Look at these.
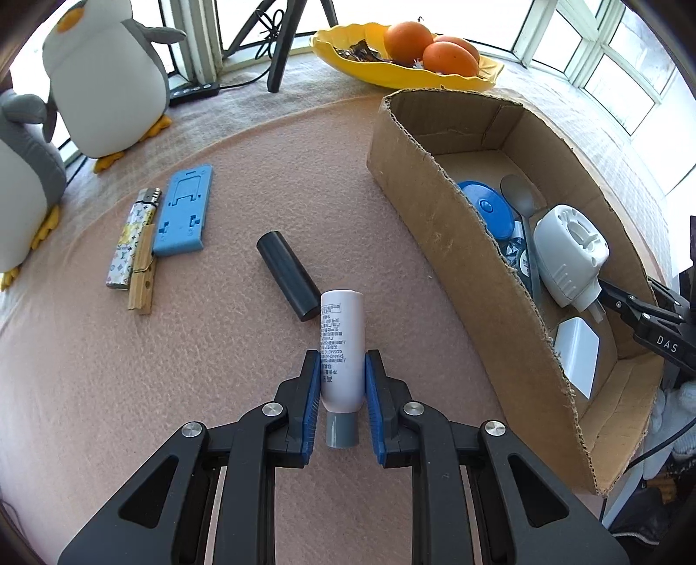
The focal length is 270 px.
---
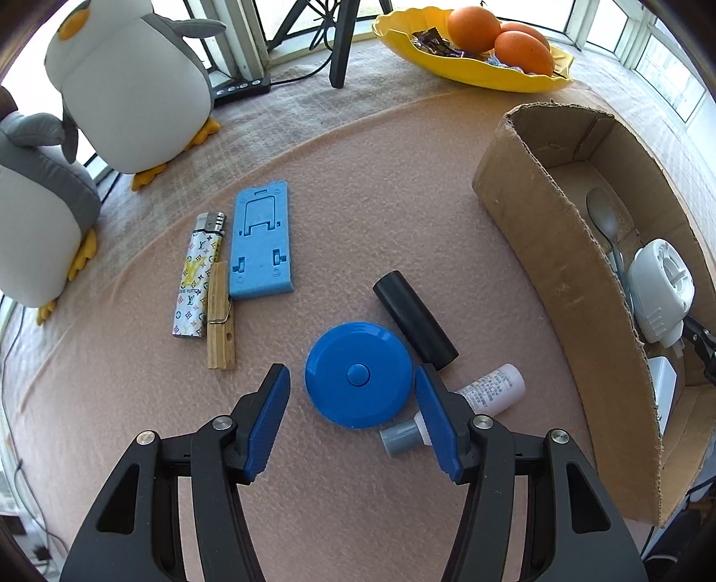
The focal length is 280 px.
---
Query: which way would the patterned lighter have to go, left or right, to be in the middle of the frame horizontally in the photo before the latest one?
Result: right
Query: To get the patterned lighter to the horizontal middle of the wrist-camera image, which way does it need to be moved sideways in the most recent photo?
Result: right
